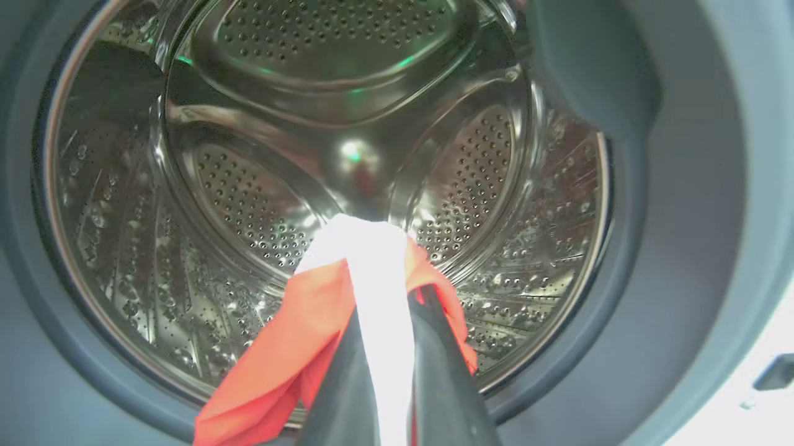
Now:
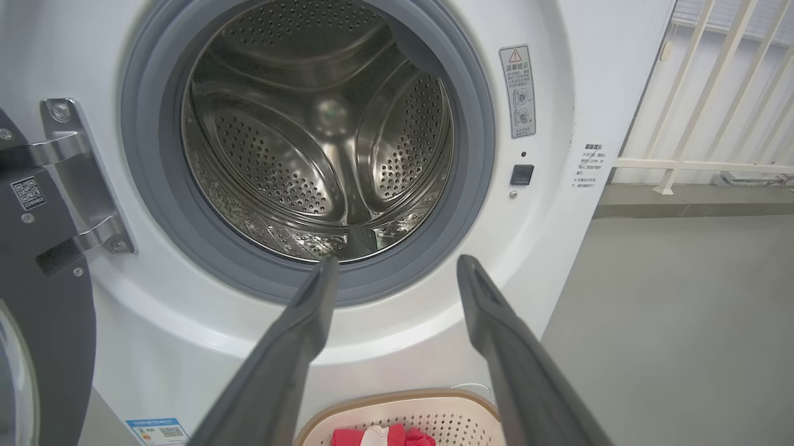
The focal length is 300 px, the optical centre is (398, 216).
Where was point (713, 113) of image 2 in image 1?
out of view
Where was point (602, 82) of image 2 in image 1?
out of view
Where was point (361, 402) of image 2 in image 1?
out of view
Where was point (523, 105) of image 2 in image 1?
out of view
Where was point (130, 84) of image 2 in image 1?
out of view
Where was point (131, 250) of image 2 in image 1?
out of view
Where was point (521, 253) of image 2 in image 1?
out of view
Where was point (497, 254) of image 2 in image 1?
out of view
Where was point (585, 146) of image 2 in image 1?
out of view
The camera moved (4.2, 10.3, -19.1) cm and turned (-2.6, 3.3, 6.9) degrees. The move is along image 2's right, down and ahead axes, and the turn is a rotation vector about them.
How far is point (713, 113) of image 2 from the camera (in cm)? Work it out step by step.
Match in image 1: out of view, so can't triangulate
Estimated depth ≈ 121.6 cm
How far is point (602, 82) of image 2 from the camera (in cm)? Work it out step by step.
Match in image 1: out of view, so can't triangulate
Estimated depth ≈ 26.6 cm
